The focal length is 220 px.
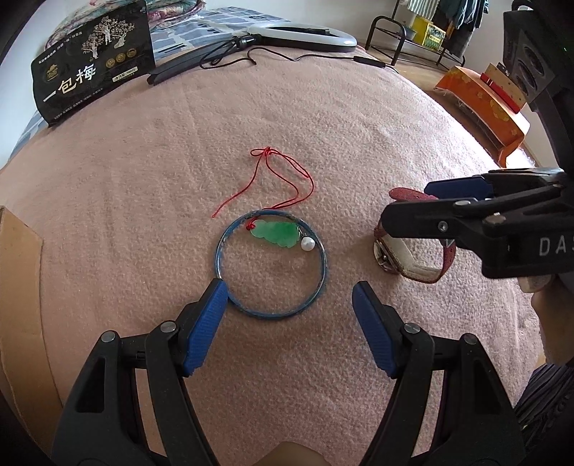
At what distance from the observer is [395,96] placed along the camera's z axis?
0.27 metres

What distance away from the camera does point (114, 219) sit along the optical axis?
0.442 feet

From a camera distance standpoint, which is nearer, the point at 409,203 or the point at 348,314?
the point at 409,203

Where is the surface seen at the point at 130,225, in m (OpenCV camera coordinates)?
(-0.117, 0.000, 0.135)

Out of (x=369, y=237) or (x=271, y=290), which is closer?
(x=271, y=290)

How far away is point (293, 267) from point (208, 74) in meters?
0.29

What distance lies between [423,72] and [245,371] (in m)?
2.33

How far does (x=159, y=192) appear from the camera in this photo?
0.492 ft

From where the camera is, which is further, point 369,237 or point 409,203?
point 369,237

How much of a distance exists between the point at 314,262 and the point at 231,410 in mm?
107

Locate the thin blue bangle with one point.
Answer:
(272, 265)

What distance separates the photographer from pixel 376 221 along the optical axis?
157mm

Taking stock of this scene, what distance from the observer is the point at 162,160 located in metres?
0.17

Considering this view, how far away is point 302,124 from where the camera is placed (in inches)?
7.85

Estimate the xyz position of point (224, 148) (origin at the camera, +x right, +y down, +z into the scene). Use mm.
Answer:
(-55, -66, 176)

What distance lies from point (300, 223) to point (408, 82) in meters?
0.40

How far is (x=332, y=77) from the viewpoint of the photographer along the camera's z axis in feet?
0.88

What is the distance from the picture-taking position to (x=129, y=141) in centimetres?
17.5
